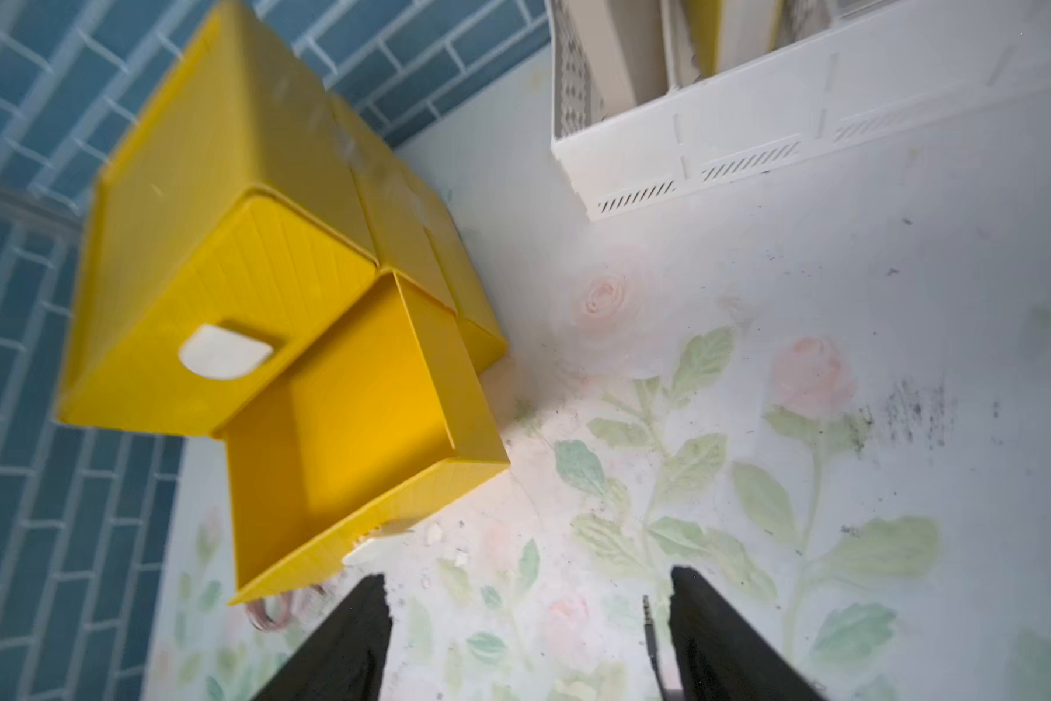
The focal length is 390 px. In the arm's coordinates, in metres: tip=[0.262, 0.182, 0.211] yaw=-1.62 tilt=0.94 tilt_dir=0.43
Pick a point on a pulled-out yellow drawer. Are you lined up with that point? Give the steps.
Pulled-out yellow drawer: pixel (367, 439)
Spot straight below the gripper: (683, 540)
Offset right in the image ≈ -0.203 m
Offset up in the image ≈ 0.063 m
Image right, in the arm's axes = (cos(yaw), sin(yaw)) = (cos(-1.62), sin(-1.62)) = (-0.049, -0.999)
Image up, in the arm's axes = (-sin(yaw), cos(yaw)) = (0.999, -0.049)
Move = offset right × image right + offset up × image up = -0.203 × (-0.049, -0.999) + 0.063 × (0.999, -0.049) = (0.073, 0.200) m
New position = tip + move = (0.262, 0.182) + (0.073, 0.200) = (0.335, 0.382) m
Length of the move = √(0.073² + 0.200²) = 0.213 m
Lined up (within 0.02 m)? 0.213 ≥ 0.02, so no
